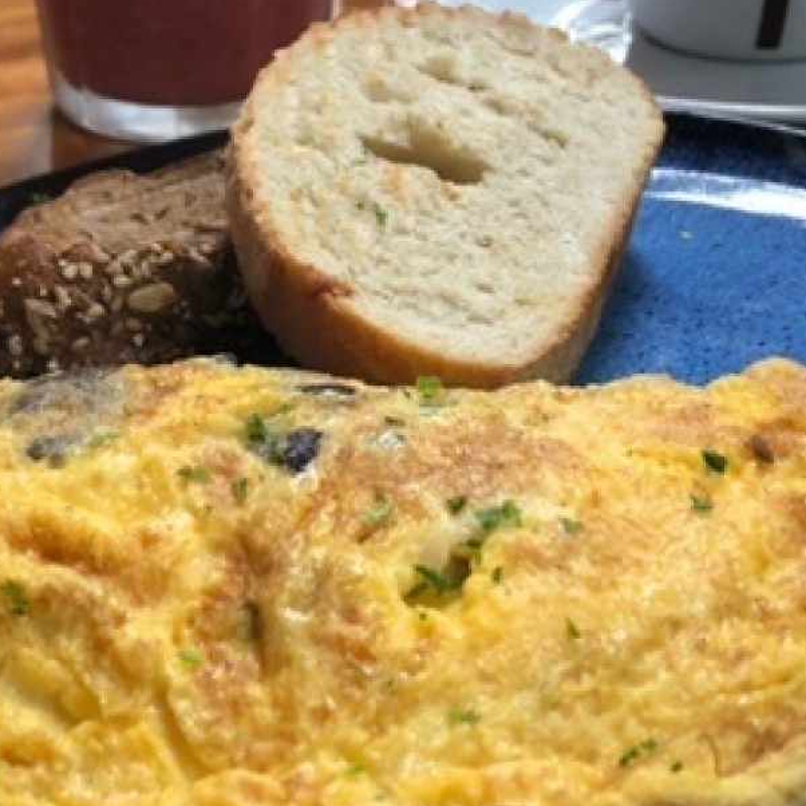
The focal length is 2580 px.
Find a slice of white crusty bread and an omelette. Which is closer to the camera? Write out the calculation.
Slice of white crusty bread: at (439, 194), depth ≈ 46.3 cm
Omelette: at (285, 670), depth ≈ 35.5 cm
Comparison: 35.5 < 46.3
Closer: omelette
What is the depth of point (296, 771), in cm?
34.6
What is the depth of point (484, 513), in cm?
37.1
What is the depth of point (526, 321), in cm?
43.5
